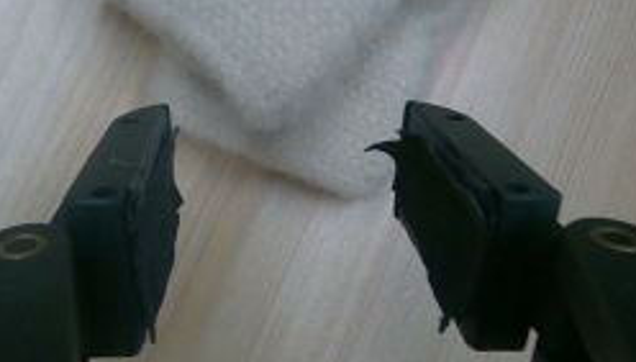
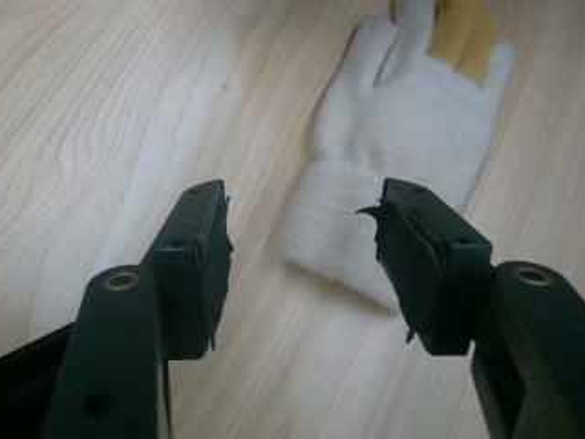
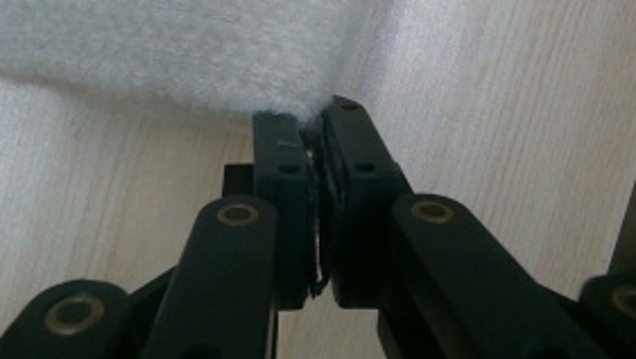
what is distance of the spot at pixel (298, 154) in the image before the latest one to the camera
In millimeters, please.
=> 211
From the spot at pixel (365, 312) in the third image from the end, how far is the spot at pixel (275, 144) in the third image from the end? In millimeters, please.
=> 60
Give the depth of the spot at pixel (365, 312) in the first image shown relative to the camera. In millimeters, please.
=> 172
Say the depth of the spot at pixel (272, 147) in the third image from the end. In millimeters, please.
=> 147
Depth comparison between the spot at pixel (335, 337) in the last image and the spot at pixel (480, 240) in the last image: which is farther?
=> spot at pixel (335, 337) in the last image
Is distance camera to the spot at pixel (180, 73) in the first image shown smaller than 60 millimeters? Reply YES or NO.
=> NO.
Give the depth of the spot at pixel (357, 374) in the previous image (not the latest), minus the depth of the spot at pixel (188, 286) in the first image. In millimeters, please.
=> 25
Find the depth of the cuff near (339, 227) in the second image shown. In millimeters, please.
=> 179
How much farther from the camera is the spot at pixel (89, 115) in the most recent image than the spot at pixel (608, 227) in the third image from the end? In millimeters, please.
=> 40
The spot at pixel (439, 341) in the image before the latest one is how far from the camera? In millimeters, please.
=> 86
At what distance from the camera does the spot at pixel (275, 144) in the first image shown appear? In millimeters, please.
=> 147
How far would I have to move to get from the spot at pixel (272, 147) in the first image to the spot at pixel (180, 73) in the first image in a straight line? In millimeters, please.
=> 32
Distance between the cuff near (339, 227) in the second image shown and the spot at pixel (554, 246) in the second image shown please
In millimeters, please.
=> 127
